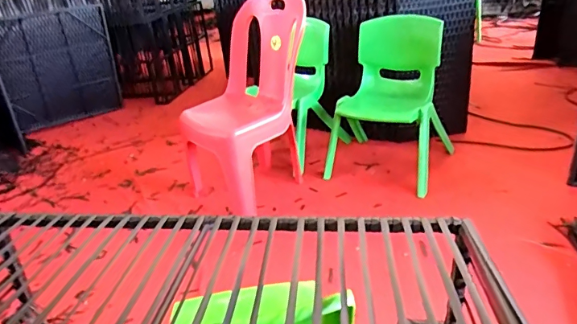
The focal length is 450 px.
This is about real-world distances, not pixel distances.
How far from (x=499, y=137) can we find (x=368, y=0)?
0.729 metres

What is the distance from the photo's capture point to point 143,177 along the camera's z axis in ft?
5.852

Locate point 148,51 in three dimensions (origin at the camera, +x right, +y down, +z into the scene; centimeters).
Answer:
(-88.0, -69.2, 277.8)

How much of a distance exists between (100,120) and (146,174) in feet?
3.076

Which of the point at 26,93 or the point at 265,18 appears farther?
the point at 26,93

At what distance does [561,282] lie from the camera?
1092mm

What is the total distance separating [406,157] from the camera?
5.520 ft

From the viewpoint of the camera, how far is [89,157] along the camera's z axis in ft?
6.668

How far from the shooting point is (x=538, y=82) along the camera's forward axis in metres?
2.179

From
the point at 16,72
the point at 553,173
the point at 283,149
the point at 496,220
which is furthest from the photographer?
the point at 16,72

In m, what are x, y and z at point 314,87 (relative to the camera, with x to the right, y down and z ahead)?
(0.102, -0.299, 1.800)

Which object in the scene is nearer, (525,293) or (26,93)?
(525,293)

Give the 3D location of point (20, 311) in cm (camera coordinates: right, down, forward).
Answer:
(-45.4, 25.3, 73.4)

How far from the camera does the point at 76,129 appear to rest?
8.033 ft

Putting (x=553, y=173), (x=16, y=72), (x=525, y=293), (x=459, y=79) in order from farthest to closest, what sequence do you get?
(x=16, y=72), (x=459, y=79), (x=553, y=173), (x=525, y=293)

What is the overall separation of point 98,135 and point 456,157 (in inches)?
70.51

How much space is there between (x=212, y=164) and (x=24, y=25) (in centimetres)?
136.8

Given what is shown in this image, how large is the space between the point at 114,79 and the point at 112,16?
36.9cm

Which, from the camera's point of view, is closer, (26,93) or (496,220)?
(496,220)

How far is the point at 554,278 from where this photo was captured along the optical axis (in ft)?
3.644

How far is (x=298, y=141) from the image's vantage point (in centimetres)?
165.3

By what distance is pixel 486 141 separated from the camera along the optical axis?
1.746 meters

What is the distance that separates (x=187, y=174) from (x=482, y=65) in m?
1.667
